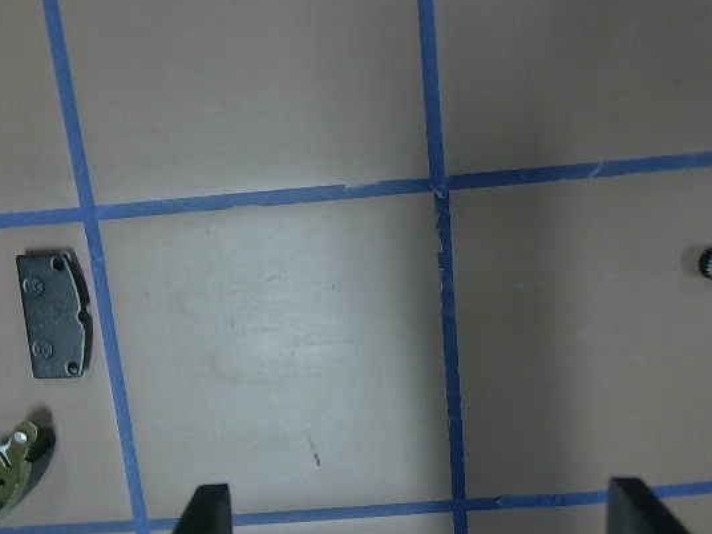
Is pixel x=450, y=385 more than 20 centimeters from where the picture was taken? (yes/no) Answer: Yes.
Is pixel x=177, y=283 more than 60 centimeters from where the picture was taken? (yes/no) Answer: No.
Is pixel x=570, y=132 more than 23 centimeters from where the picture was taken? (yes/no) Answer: Yes.
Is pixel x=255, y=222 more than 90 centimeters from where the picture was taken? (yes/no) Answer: No.
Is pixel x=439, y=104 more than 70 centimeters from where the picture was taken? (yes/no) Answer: No.
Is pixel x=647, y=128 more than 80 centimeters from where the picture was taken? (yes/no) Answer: No.
